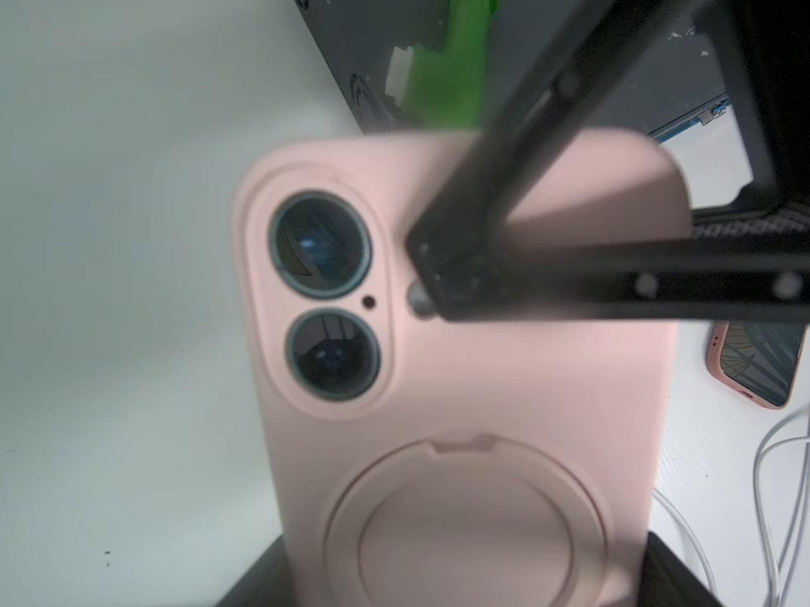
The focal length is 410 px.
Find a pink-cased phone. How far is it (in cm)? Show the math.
Pixel: (463, 476)
Endpoints: (260, 408), (664, 408)
Apparent span = 664 - 260 = 404 px
Physical span ~ 7.2 cm
Distance from the camera = focal length * physical span / apparent span = 410 * 7.2 / 404 = 7.3 cm
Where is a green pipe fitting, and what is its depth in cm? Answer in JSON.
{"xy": [435, 84], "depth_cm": 17.9}
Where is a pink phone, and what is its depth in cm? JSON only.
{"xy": [754, 351], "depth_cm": 29.9}
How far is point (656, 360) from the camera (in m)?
0.071
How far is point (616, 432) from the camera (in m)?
0.075
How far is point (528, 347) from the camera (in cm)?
7.1
